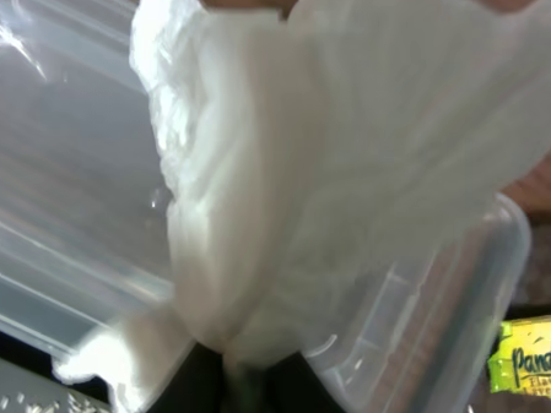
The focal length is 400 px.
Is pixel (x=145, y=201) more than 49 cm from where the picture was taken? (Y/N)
N
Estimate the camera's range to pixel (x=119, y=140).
roughly 24.5 cm
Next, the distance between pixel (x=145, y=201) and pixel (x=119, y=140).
roughly 4.2 cm
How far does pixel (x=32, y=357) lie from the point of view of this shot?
roughly 22.9 cm
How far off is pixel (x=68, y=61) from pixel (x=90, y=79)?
roughly 1.8 cm
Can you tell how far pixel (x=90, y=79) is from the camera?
roughly 24.4 cm
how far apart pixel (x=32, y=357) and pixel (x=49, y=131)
roughly 14.0 cm
